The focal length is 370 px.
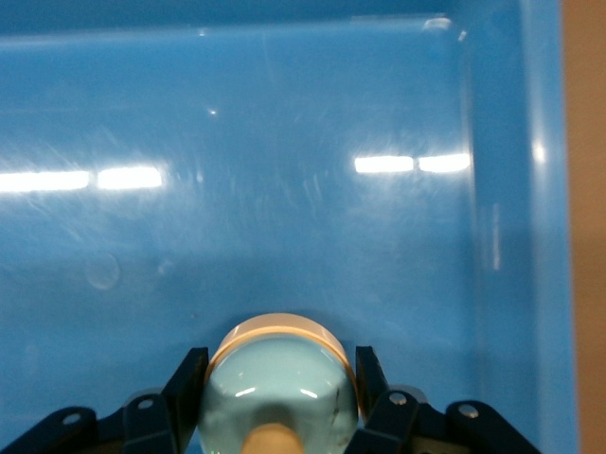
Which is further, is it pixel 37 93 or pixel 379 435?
pixel 37 93

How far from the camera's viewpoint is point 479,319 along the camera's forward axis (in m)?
0.168

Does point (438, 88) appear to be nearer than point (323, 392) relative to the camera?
No

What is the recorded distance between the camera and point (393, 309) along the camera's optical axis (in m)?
0.168

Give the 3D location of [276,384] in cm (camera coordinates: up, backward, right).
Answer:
(-4.9, -11.5, -0.9)

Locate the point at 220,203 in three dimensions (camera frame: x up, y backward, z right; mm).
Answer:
(11, -165, -38)

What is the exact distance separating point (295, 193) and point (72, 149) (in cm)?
10.2

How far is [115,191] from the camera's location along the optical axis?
0.539 feet

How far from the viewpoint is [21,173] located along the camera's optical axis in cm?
16.3

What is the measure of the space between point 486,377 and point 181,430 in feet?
0.437

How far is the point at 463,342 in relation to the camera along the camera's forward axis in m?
0.169

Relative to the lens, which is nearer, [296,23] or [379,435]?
[379,435]

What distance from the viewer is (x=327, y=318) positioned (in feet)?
0.549

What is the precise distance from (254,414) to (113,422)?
0.139 ft

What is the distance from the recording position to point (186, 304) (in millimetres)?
166

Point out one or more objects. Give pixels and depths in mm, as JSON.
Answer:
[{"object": "pale blue bell", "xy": [279, 378], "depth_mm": 116}, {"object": "blue tray", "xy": [283, 188], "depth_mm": 166}]

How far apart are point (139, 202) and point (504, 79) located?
0.541 ft

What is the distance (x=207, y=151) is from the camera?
16.5 cm
